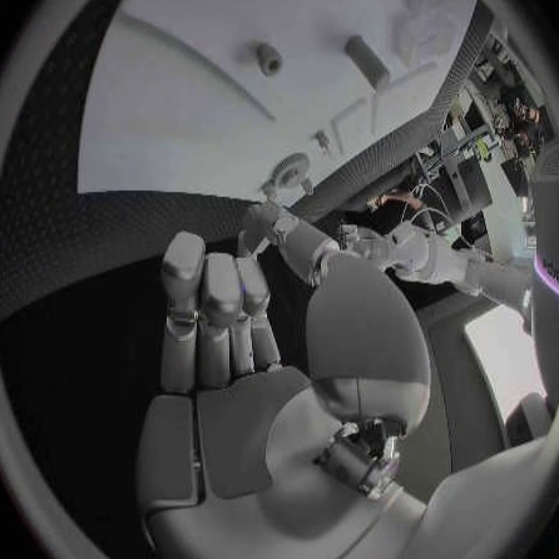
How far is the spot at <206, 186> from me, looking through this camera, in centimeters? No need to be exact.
18 cm
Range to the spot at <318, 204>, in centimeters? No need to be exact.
55 cm
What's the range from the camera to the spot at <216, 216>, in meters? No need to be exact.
0.26 m
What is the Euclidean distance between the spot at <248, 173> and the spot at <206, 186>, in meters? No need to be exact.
0.06 m
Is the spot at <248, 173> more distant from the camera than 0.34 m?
No
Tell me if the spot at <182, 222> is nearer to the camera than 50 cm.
Yes
